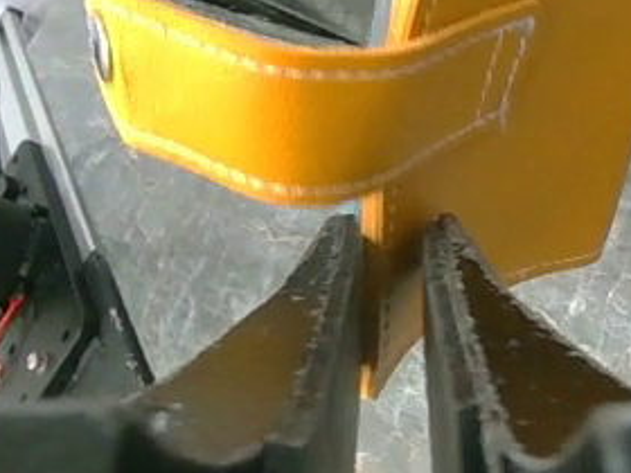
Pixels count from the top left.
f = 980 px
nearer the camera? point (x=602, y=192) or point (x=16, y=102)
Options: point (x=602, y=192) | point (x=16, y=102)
point (x=602, y=192)
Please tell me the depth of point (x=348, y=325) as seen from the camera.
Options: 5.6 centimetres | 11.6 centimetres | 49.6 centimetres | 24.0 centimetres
11.6 centimetres
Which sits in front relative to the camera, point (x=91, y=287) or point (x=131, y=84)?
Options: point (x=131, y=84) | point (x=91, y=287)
point (x=131, y=84)
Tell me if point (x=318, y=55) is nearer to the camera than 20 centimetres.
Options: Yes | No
Yes
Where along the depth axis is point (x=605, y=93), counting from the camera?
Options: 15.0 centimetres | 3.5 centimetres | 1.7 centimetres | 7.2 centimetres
15.0 centimetres
